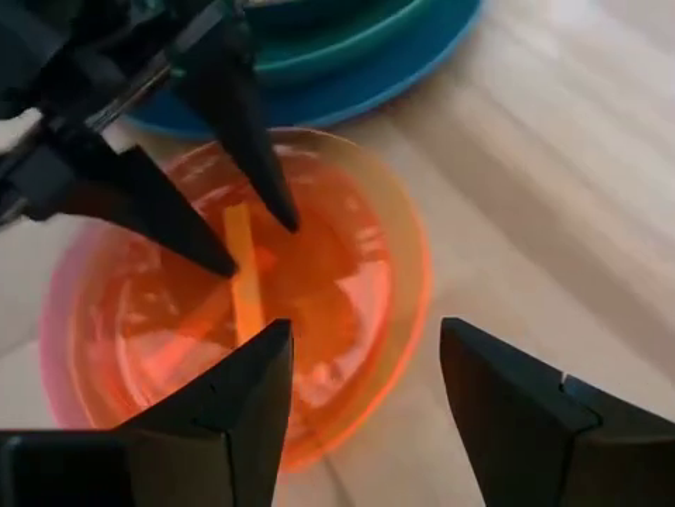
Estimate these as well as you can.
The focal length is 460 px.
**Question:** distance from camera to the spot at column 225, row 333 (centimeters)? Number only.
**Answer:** 19.9

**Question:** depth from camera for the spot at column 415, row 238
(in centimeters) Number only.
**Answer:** 20.8

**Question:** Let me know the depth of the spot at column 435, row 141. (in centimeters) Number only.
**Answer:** 23.3

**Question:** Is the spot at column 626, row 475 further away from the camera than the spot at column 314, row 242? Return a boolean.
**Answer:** False

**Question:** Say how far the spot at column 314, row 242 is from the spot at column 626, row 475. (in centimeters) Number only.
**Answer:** 17.0

